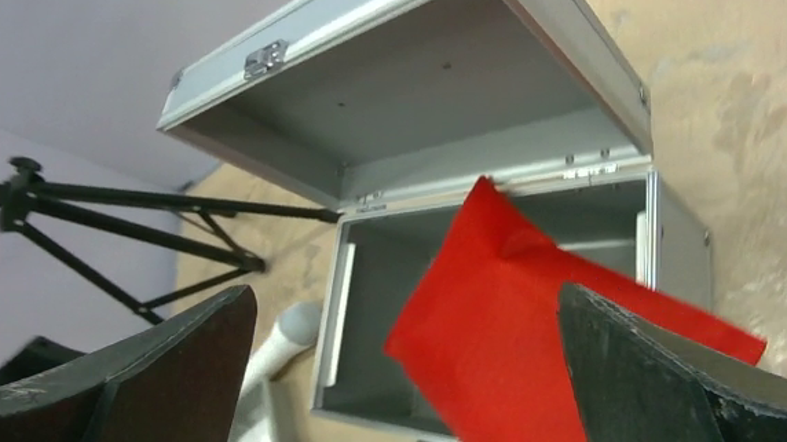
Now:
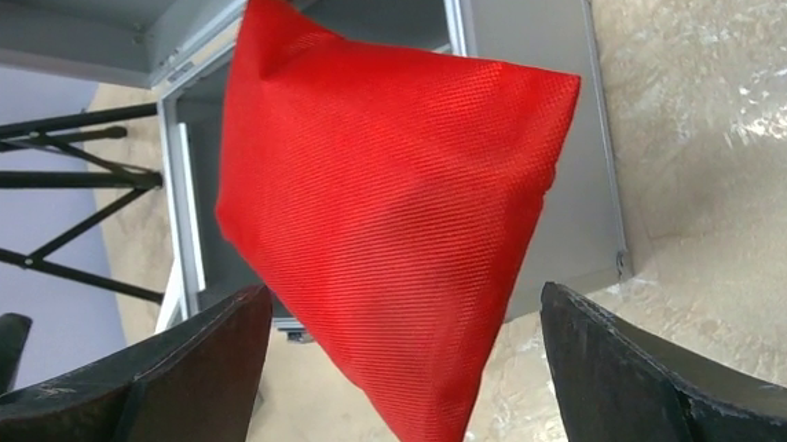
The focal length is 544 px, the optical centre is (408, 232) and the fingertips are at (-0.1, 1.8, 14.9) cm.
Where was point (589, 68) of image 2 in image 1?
[707, 299]
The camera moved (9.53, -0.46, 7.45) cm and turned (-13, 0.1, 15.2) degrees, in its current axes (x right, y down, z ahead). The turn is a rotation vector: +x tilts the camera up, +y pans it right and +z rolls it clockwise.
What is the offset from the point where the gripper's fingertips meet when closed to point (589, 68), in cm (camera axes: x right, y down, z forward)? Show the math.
Match in image 1: (707, 299)
Lens distortion: small
Corrected for the turn = (707, 299) rotated by (13, -0.1, -15.2) degrees = (701, 95)
Parallax in x = 701 - 589 = 112 px
Pixels from centre = 701 - 408 = 293 px
Depth = (focal length * move right - pixels from centre * move ahead) / parallax = (544 * 9.53 - 293 * 7.45) / 112 = (5184.32 - 2182.85) / 112 = 3001.47 / 112 = 26.8 cm
Right of the camera = (x - centre x) * depth / focal length = (589 - 408) * 26.8 / 544 = 8.9 cm
Down from the camera = (y - centre y) * depth / focal length = (68 - 232) * 26.8 / 544 = -8.1 cm
Offset = (right, down, depth) - fingertips = (8.9, -8.1, 26.8) - (-0.1, 1.8, 14.9) = (9.0, -9.9, 11.9) cm
Between the fingers? no
